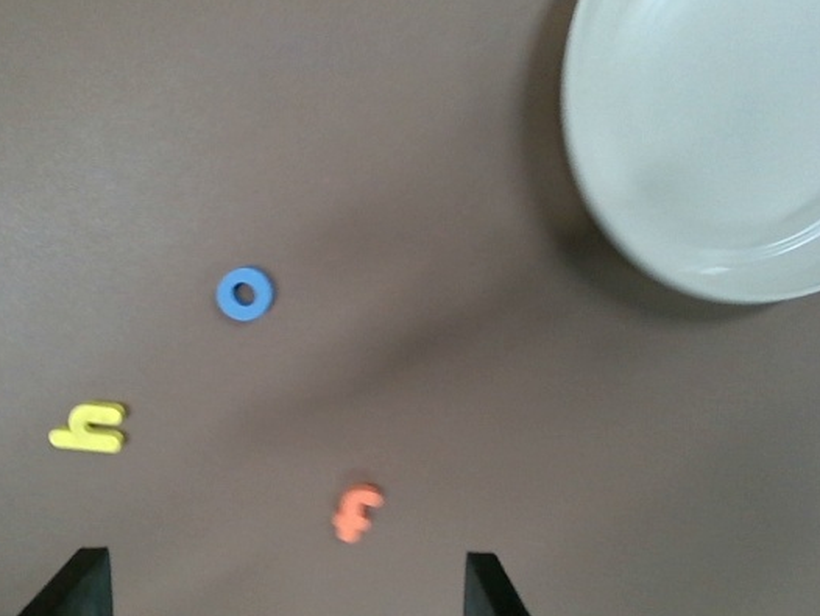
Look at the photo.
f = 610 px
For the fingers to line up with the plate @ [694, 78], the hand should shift 178 millimeters right.
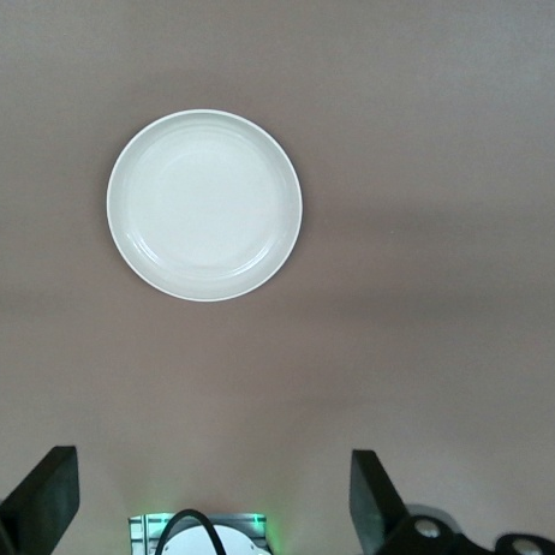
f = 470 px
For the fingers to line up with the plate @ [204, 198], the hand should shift 33 millimeters left.
